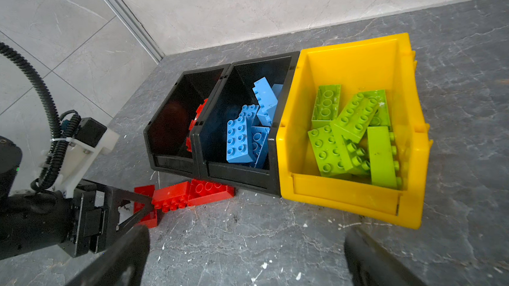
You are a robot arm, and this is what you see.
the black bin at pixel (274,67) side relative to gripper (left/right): right
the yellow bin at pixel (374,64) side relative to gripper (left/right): right
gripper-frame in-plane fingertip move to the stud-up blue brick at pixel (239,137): 0.9 cm left, then 5.5 cm down
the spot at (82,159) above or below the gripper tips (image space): above
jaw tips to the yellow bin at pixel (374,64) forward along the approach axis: 18.6 cm
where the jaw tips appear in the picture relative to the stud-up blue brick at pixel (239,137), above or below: below
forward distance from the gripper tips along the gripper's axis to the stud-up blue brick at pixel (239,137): 17.2 cm
